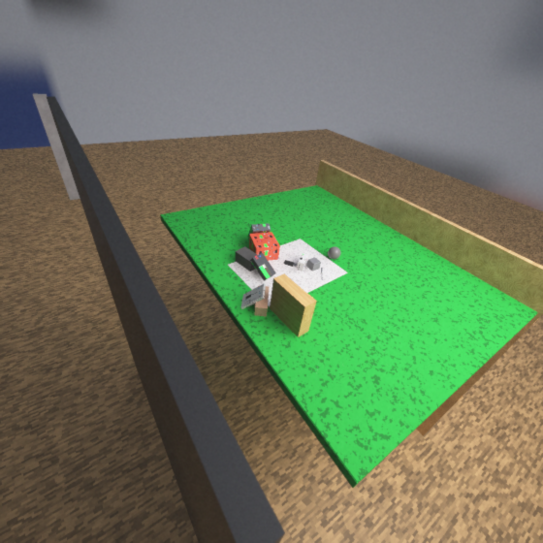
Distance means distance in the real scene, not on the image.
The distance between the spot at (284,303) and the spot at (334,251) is 0.34 m.
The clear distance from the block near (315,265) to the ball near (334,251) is 0.06 m.
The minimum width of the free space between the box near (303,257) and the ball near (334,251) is 0.08 m.
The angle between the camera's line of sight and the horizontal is 38°.
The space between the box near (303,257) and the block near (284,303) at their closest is 0.17 m.
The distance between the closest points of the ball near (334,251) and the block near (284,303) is 0.28 m.
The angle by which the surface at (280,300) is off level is 90°.
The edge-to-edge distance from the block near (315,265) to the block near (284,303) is 0.19 m.
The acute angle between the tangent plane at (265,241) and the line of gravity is 90°.
